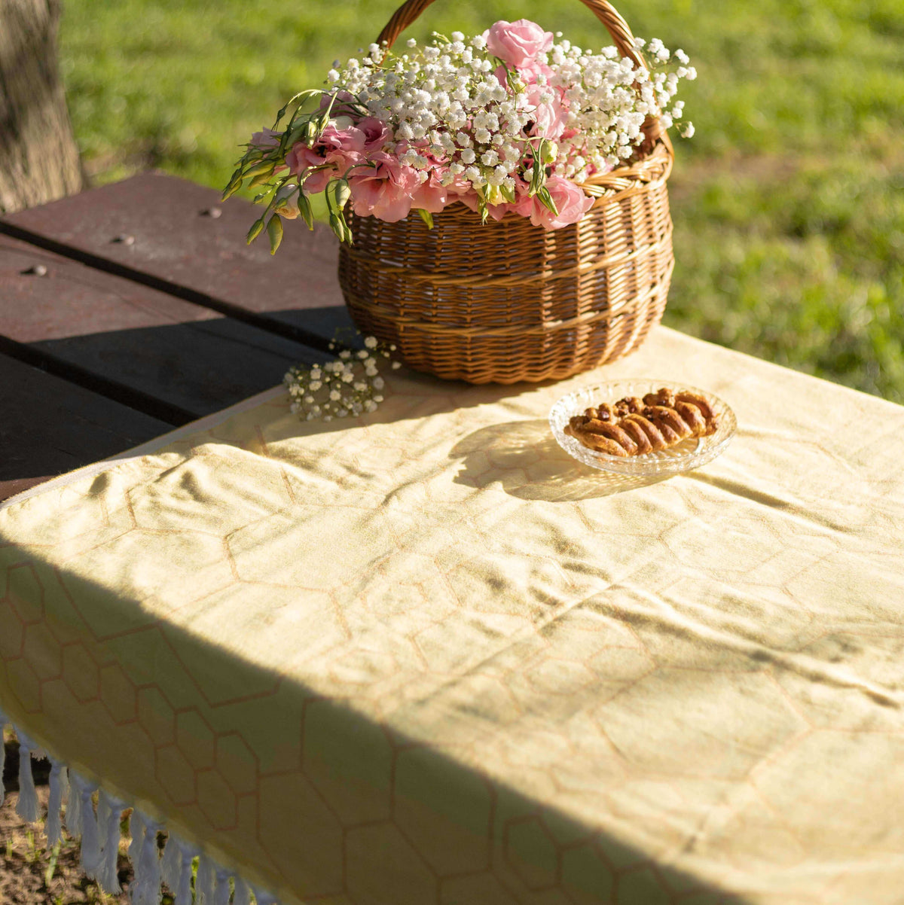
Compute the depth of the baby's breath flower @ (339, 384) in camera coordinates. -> Approximately 1.62 m.
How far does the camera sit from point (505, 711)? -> 1.22 m.
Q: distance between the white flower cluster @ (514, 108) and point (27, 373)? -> ~0.61 m
